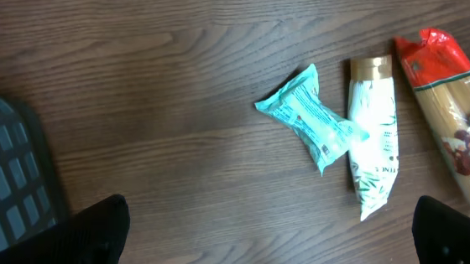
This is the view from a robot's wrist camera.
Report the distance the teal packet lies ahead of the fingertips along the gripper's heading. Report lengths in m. 0.215 m or so.
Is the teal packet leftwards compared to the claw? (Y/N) N
